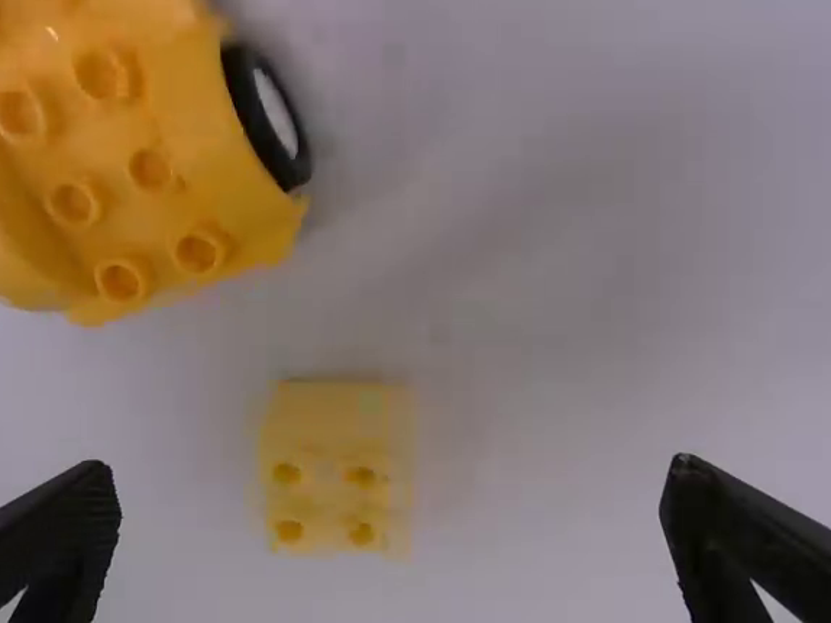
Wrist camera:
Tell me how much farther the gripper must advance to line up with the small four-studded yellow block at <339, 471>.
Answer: Around 0.02m to go.
